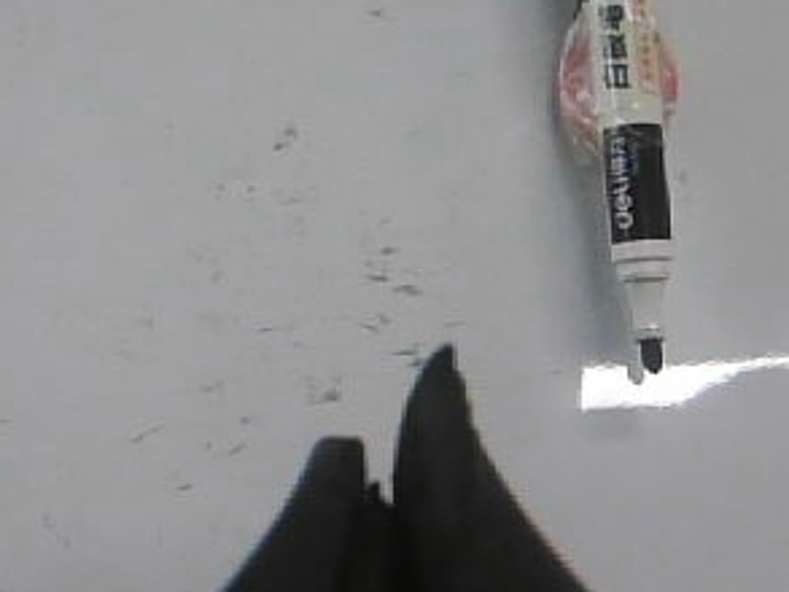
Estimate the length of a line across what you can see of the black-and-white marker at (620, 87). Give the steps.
Physical span ≈ 1.7 cm
Edges: (591, 90), (664, 85)
Span in the image = √((664 - 591)² + (90 - 85)²) = 73 px
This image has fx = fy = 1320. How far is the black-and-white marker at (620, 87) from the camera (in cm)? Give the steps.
Depth = focal length · physical span / span in the image = 1320 · 1.7 / 73 = 30.7 cm
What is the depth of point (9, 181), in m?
0.34
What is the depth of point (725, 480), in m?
0.32
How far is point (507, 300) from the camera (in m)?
0.33
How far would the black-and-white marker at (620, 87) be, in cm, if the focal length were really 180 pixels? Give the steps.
Depth = focal length · physical span / span in the image = 180 · 1.7 / 73 = 4.2 cm
